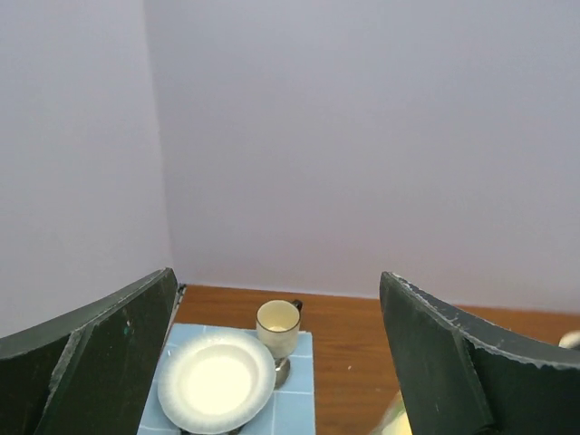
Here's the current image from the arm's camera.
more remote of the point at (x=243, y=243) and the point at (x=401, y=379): The point at (x=243, y=243)
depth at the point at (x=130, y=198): 61.4 centimeters
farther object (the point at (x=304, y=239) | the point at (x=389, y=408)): The point at (x=304, y=239)
